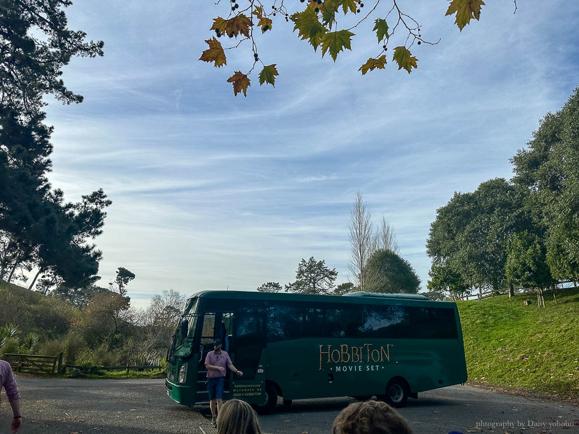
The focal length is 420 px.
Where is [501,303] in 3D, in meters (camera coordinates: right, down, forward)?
(18.07, 7.39, 35.41)

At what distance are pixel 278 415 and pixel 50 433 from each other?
564 centimetres

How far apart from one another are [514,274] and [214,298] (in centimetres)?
2908

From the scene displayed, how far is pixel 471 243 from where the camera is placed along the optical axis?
3853 centimetres

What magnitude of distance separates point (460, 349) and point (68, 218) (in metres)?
17.2

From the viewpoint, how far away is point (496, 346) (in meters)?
23.8

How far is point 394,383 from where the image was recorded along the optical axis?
44.5ft

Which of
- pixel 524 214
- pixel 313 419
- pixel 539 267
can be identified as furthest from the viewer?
pixel 524 214

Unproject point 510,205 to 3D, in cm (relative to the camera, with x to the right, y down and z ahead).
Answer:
(2027, -106, 3809)

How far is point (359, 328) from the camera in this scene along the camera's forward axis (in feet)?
43.9

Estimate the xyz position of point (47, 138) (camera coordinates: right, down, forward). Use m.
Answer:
(-10.41, -3.37, 17.88)

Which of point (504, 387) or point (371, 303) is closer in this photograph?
point (371, 303)

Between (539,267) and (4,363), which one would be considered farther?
(539,267)

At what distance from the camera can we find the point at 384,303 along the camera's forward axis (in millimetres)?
14062

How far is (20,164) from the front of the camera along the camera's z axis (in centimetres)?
1680

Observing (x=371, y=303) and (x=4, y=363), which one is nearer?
(x=4, y=363)

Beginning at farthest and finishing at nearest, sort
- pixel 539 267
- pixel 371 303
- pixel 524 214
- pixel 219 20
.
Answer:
1. pixel 524 214
2. pixel 539 267
3. pixel 371 303
4. pixel 219 20

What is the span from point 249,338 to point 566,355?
15161 millimetres

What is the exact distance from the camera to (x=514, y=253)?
32.9 m

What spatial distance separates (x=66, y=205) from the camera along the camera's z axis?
19.1 m

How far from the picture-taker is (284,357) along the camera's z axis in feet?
39.5

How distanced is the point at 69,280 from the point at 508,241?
3369 centimetres

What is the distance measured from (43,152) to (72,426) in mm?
12774
